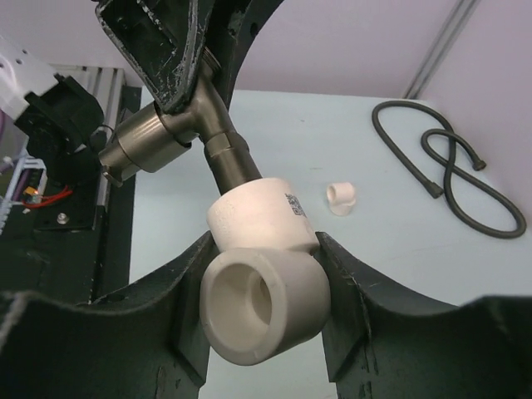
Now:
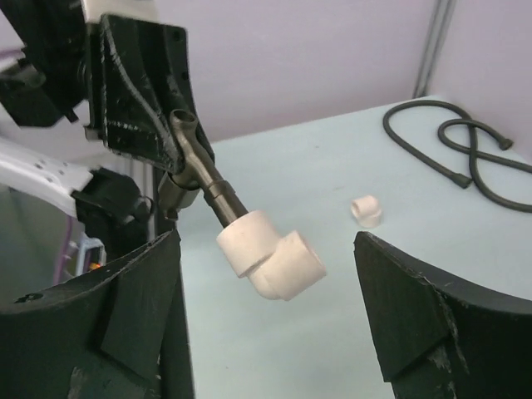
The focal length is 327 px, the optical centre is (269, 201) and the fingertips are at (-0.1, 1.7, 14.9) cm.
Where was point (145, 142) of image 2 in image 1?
[153, 45]
